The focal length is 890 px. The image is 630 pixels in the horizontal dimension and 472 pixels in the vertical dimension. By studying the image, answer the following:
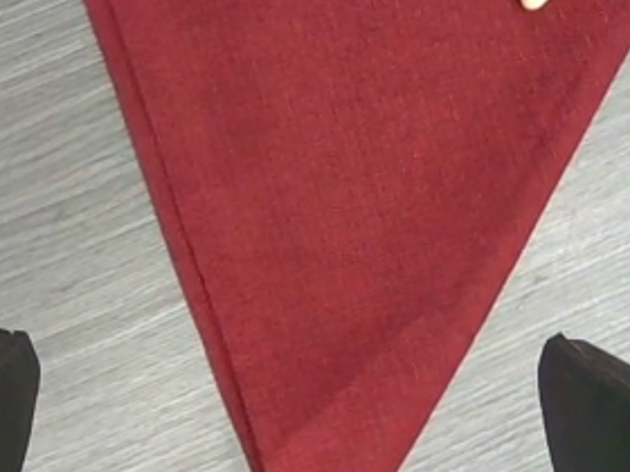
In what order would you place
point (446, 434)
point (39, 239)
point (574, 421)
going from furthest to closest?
point (446, 434) → point (39, 239) → point (574, 421)

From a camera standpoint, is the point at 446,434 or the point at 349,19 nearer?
the point at 349,19

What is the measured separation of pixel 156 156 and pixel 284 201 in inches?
2.01

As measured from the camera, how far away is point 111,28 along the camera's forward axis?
0.325 meters

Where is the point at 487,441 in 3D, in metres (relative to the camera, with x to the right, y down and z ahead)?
(0.071, 0.085, 0.364)

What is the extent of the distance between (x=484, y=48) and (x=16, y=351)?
0.825ft

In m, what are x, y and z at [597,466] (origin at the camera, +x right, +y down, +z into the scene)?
(0.039, 0.032, 0.121)

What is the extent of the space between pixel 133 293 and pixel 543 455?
18.1cm

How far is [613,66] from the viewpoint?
0.351m

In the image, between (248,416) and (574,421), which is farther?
(248,416)

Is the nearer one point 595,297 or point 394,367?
point 394,367

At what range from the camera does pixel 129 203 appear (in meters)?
0.333

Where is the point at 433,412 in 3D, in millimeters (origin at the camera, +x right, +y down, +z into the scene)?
(48, 71, 357)

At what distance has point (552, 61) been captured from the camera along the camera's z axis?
34.7 cm

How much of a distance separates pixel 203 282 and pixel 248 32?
0.314 feet

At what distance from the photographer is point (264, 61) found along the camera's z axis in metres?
0.334

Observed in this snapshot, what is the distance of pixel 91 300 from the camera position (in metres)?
0.334

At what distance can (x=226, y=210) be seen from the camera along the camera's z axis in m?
0.336

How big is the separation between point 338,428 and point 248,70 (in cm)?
14.1

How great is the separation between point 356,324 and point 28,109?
0.147 metres

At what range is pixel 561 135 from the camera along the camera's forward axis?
0.351 metres

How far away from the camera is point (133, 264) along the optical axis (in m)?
0.335

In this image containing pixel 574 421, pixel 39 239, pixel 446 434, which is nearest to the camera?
pixel 574 421
